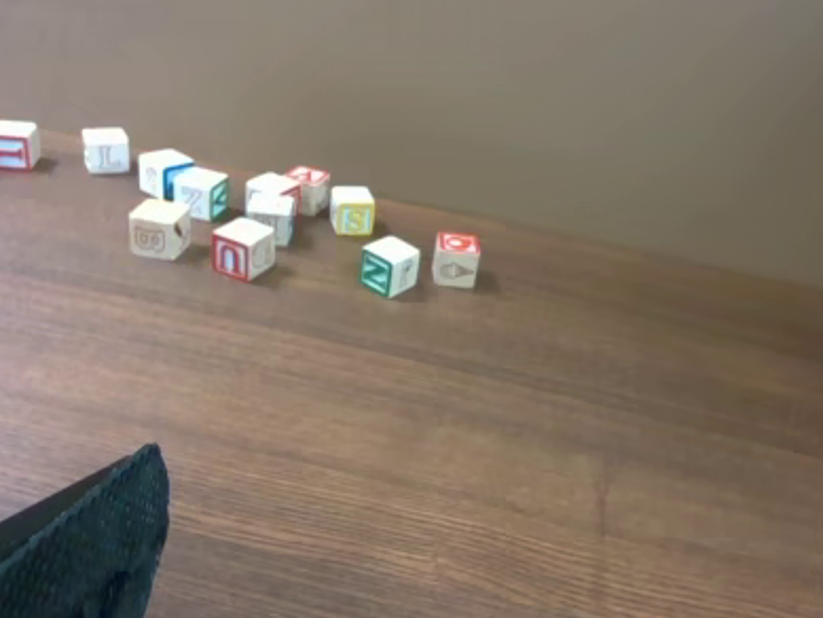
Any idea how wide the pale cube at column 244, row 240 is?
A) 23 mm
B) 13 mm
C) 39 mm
C
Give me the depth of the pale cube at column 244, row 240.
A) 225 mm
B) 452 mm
B
